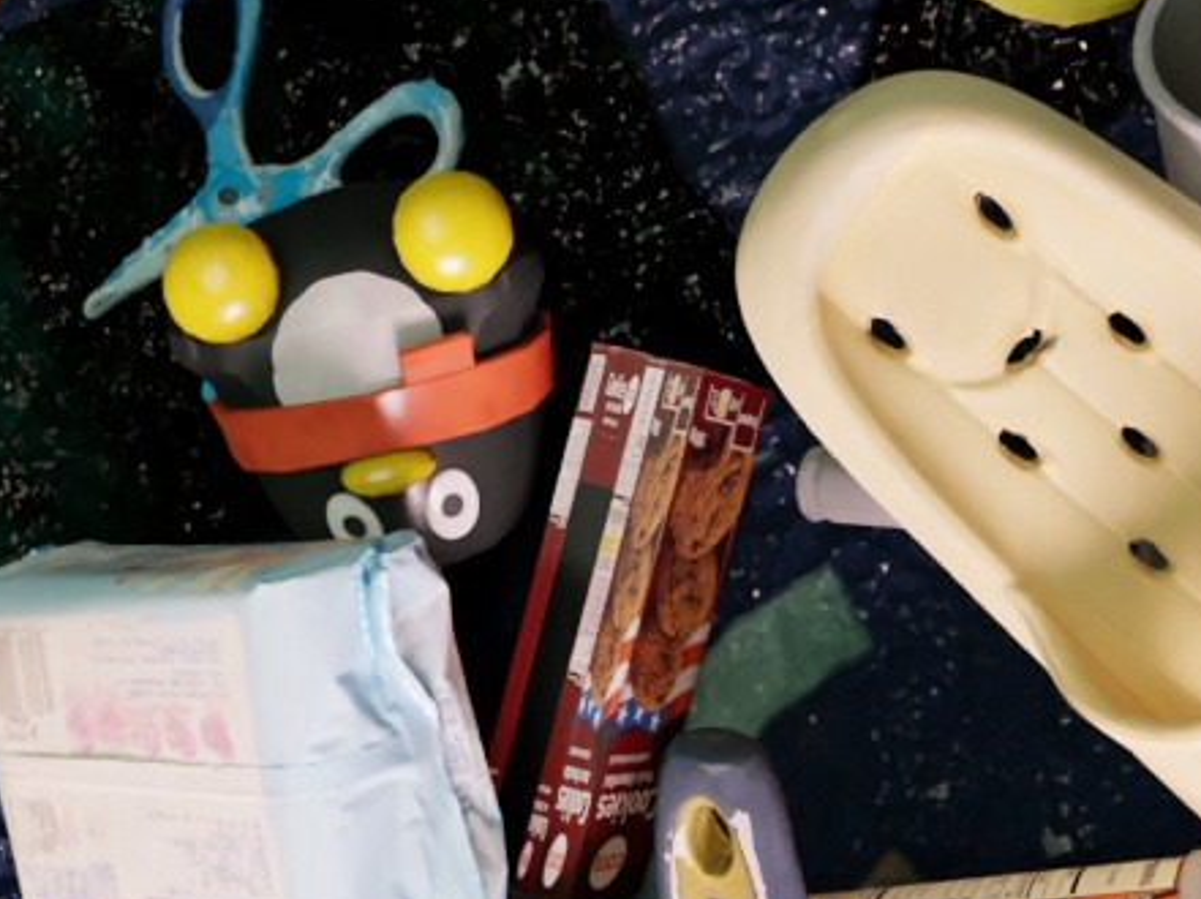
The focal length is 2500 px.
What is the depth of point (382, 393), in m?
0.62
